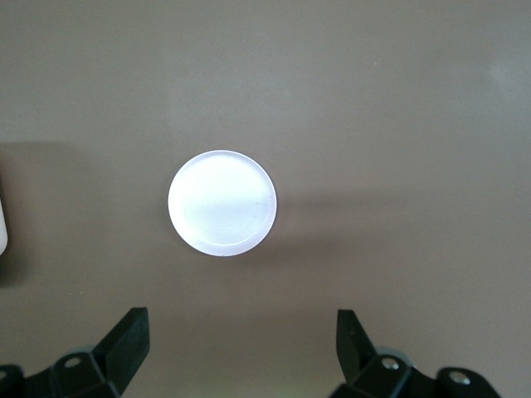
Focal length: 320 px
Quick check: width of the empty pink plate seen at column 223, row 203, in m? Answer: 0.185 m.
